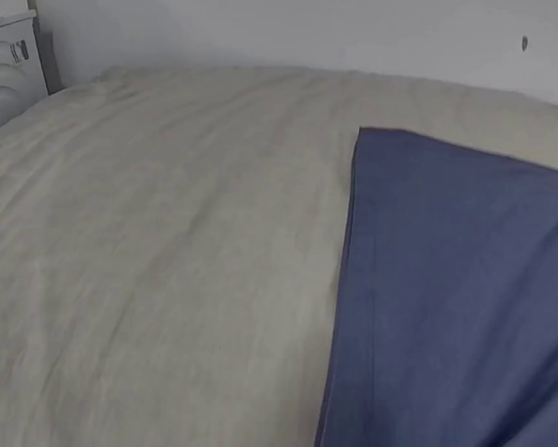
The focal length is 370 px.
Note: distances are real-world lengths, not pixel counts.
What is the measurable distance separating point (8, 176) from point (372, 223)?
52.6 cm

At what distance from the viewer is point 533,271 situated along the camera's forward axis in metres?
0.252

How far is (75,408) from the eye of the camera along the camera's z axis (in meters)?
0.173

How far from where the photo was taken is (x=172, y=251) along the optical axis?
28.5 centimetres

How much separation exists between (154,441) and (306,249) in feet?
0.573

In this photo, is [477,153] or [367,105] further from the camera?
[367,105]

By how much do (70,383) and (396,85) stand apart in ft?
2.836

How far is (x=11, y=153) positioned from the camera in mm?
573

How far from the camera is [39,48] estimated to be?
3.564 ft

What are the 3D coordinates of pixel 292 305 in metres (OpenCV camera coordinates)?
(0.009, 0.053, 0.233)

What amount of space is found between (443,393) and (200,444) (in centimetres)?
13.6

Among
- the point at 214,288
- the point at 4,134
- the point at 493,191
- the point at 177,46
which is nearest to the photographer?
the point at 214,288

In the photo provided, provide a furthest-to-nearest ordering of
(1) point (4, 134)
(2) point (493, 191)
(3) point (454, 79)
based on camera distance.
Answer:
(3) point (454, 79), (1) point (4, 134), (2) point (493, 191)

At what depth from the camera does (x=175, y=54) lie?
115.4cm

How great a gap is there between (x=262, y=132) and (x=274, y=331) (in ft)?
1.095

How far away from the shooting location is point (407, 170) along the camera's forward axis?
38.3cm

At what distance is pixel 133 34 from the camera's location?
1.135 m

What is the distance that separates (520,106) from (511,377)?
2.828ft

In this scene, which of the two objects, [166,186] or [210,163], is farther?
[210,163]

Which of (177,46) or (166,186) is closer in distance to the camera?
(166,186)

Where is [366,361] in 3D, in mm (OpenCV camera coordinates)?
(50, 77, 193)

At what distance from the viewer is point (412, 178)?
1.206 feet

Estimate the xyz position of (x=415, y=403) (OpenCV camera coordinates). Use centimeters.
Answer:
(7.4, 9.4, 17.0)
